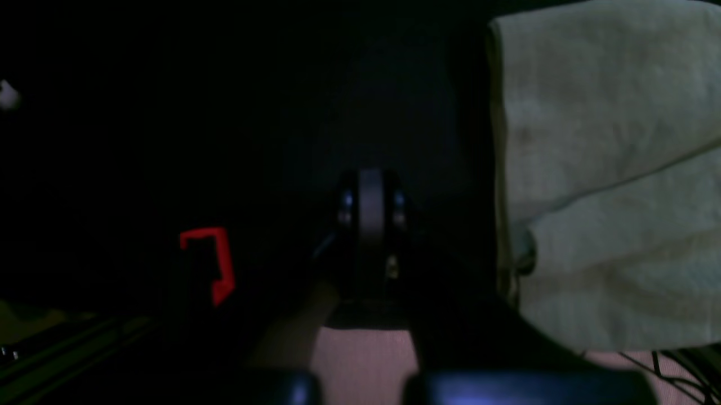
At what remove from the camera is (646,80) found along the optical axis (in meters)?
0.143

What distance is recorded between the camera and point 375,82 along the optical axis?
0.555 ft

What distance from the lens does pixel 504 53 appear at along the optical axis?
0.502ft

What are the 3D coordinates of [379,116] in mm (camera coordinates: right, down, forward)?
(7, -50, 170)

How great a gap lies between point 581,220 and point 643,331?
0.210 feet

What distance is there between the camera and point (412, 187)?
17.0 centimetres

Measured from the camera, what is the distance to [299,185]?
183 millimetres

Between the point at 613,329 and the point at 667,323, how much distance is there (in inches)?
0.97

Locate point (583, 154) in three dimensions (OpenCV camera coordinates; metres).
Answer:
(0.108, -0.025, 0.151)

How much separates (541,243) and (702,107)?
96mm

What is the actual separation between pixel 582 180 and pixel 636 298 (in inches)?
2.54

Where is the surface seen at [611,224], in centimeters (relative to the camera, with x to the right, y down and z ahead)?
(12.1, 0.9, 15.0)

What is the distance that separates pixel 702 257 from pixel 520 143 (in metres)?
0.101

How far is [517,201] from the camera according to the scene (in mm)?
158

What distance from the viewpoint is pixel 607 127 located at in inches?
5.82

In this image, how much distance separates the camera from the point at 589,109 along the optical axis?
14.8 centimetres

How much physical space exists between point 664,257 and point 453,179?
0.353ft

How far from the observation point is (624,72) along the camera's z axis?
0.144m
